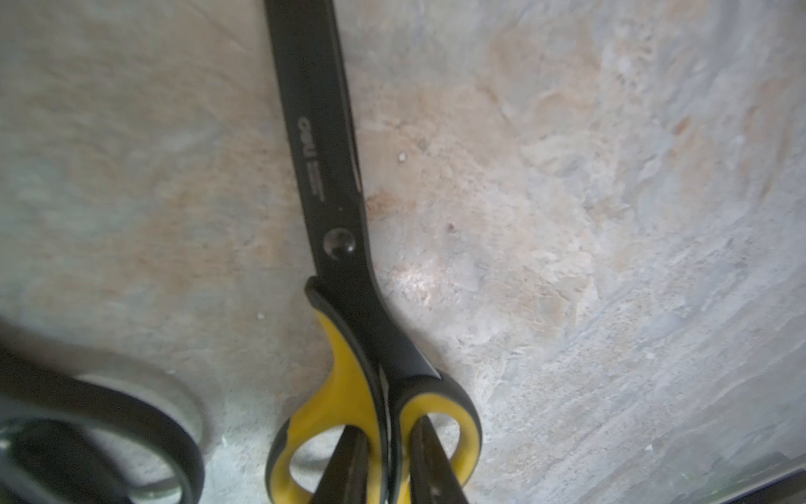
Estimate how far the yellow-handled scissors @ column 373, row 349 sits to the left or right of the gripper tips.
Left by 0.2 in.
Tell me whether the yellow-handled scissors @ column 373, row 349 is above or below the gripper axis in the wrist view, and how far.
Up by 1.3 in.
